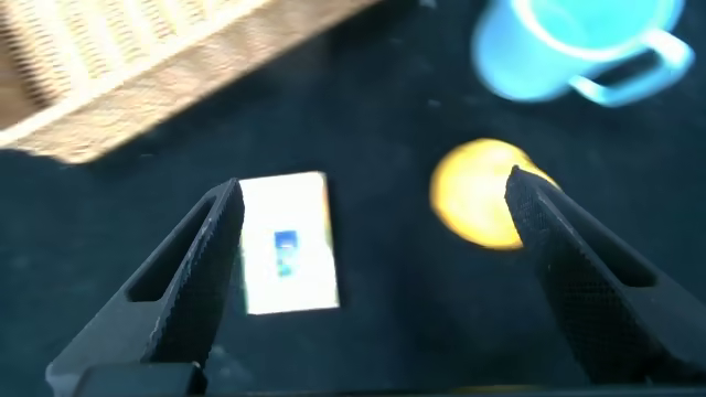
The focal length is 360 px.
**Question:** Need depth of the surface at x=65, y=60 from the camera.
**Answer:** About 28.0 cm

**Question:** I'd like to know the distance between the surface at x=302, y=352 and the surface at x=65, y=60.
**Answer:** About 29.5 cm

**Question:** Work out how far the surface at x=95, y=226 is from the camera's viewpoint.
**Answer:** About 28.0 cm

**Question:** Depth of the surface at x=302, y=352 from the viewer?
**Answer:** About 26.7 cm

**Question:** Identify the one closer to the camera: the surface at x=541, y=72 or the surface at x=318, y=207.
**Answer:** The surface at x=541, y=72

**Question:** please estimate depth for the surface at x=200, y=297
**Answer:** About 8.6 cm

